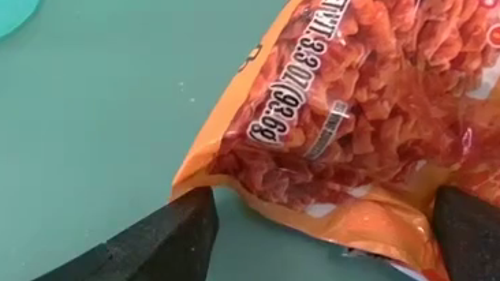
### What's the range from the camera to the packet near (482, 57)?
85 mm

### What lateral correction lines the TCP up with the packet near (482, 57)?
Right 28 mm

